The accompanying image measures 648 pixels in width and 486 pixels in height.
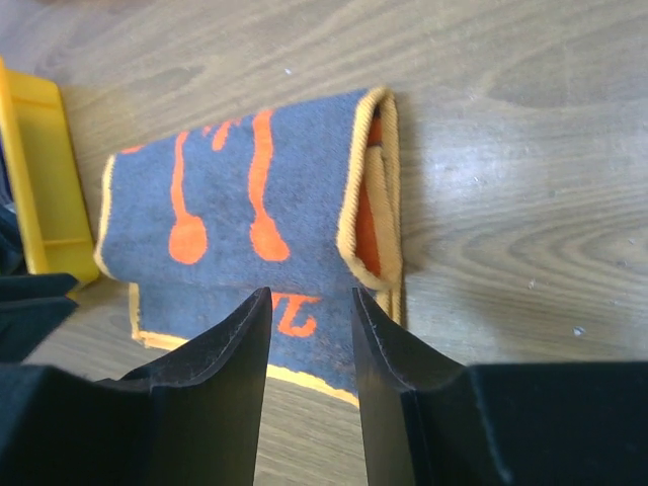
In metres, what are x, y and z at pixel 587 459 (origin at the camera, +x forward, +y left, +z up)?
(0.029, -0.020, -0.016)

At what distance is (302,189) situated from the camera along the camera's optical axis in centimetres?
20.1

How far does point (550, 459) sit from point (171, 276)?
0.294 m

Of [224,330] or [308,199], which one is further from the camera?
[308,199]

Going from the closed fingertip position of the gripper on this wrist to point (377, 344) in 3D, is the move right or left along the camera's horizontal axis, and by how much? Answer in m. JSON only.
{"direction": "right", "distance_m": 0.018}

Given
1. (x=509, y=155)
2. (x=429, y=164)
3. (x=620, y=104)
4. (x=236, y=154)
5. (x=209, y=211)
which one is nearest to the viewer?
(x=620, y=104)

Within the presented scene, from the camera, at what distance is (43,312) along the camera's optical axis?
0.881 feet

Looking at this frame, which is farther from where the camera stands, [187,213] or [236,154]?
[187,213]

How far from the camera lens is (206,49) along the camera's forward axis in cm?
27.8

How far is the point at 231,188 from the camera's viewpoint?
24.4 cm

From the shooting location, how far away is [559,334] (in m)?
0.162

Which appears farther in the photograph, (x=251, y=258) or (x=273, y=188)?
(x=251, y=258)

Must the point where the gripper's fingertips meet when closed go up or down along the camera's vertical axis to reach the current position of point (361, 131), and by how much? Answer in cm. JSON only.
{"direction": "up", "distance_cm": 7.1}

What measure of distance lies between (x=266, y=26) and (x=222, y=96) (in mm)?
56

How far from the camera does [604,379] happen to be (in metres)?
0.033

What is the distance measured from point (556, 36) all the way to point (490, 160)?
0.170 feet

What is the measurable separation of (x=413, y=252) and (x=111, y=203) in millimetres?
254

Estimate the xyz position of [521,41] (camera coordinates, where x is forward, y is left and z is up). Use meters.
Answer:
(0.161, -0.080, 0.084)

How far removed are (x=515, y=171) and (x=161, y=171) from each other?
0.238m

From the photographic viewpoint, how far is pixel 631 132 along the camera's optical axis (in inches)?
5.61

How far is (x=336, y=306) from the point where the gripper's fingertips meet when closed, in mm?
72

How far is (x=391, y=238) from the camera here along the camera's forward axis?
19.2 cm

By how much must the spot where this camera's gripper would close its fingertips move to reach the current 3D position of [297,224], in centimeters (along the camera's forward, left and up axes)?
(5.5, 0.9, 3.0)

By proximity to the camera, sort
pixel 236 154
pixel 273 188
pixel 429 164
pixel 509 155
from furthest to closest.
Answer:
1. pixel 236 154
2. pixel 273 188
3. pixel 429 164
4. pixel 509 155

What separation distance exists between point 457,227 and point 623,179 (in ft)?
0.211

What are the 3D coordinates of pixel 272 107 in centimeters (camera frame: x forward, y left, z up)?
(24.5, 3.3, 8.5)

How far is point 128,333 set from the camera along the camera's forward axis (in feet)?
1.242
